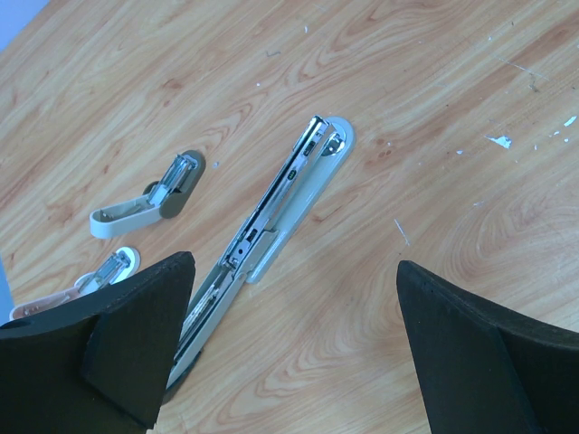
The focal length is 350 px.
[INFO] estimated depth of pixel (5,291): 16 in.
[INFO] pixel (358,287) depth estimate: 10 in.
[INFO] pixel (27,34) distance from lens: 18 in.
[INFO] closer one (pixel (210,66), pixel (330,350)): Pixel (330,350).
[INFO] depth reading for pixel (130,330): 4 in.
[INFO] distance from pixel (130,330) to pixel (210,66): 12 in.
